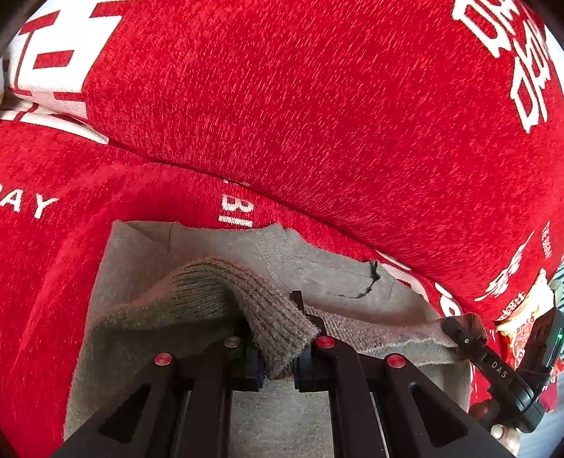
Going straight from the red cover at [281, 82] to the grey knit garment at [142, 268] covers 158 mm.
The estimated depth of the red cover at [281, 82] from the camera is 137 mm.
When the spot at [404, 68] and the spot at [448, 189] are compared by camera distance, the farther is the spot at [448, 189].
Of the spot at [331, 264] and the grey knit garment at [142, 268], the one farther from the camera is the spot at [331, 264].
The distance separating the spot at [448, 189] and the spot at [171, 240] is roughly 254 mm.
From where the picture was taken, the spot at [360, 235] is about 258 mm away.
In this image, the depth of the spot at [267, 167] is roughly 192 mm.
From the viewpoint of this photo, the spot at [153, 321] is 108 mm away.
